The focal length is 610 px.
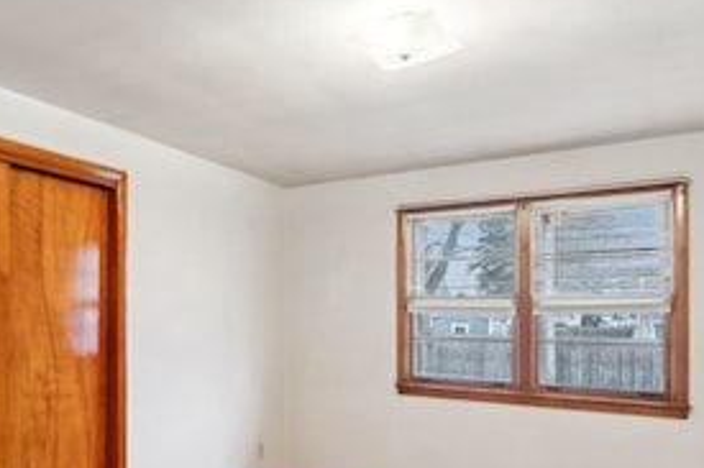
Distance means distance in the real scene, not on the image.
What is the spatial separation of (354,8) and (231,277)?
2.35m

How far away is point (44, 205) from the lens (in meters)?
2.83

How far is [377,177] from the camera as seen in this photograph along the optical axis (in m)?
4.54

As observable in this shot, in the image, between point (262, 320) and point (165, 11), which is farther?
point (262, 320)

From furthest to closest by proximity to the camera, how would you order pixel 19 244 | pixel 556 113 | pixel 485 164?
pixel 485 164, pixel 556 113, pixel 19 244

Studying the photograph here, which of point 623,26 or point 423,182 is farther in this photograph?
point 423,182

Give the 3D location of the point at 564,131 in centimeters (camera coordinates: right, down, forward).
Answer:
(109, -49, 363)

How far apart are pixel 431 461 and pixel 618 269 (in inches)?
64.7

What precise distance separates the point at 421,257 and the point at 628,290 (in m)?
1.28

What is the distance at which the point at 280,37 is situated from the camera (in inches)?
91.0

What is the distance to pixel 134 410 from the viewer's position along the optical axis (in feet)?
10.3

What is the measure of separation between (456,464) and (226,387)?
1608mm

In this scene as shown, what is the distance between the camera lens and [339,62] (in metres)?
2.56

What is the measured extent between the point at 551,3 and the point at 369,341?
8.78 ft

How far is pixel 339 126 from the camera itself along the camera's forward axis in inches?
133

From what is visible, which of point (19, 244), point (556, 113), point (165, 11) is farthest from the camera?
point (556, 113)

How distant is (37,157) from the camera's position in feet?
9.04

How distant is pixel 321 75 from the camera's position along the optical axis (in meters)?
2.68

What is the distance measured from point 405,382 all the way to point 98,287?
2.18m

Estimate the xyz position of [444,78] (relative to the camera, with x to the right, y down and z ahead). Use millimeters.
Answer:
(346, -606, 2771)

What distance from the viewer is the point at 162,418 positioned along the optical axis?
335 cm

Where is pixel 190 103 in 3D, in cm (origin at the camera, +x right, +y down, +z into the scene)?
(-78, -58, 294)

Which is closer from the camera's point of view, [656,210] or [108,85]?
[108,85]
